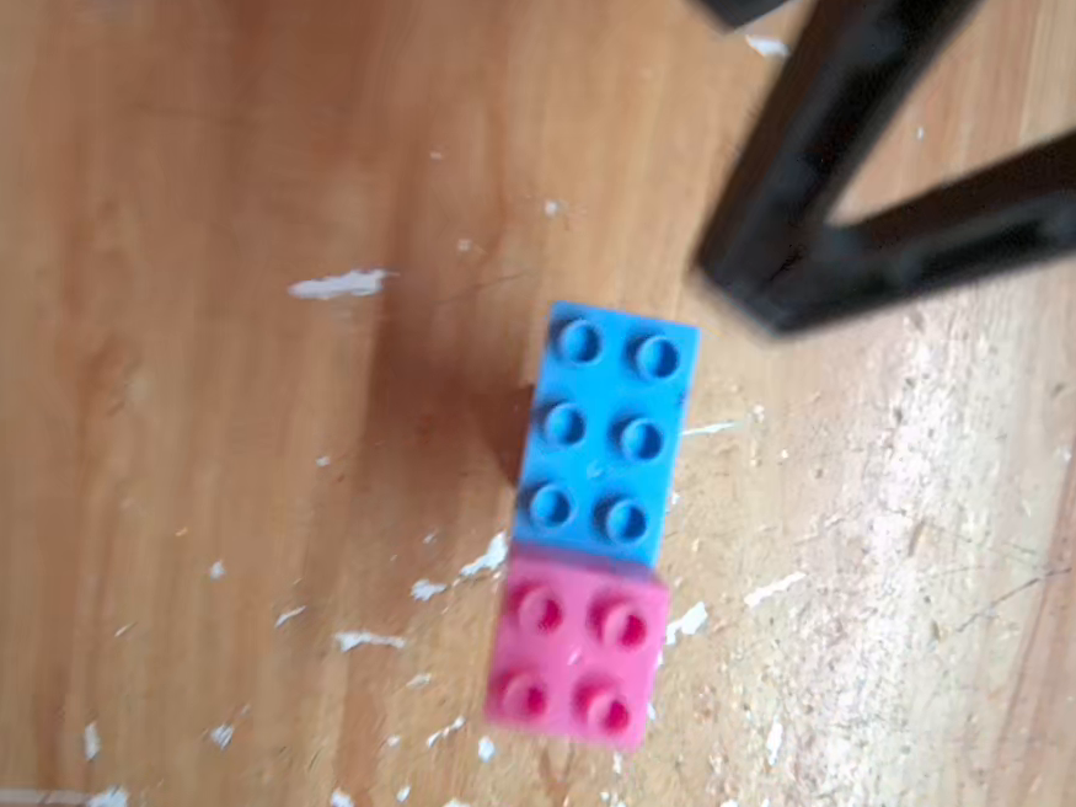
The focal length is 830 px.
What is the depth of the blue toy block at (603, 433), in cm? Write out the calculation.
Actual span ≈ 3.0 cm
Opposite edges: (532, 420), (678, 448)
Apparent span = √((678 − 532)² + (448 − 420)²) = 149 px
Depth = focal length × actual span / apparent span = 830 × 3.0 / 149 = 16.7 cm
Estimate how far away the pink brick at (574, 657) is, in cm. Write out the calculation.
Actual span ≈ 3.3 cm
Opposite edges: (560, 735), (594, 559)
Apparent span = √((594 − 560)² + (735 − 559)²) = 179 px
Depth = focal length × actual span / apparent span = 830 × 3.3 / 179 = 15.3 cm
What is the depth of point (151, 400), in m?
0.258
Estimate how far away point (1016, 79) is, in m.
0.238
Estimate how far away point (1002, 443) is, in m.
0.249
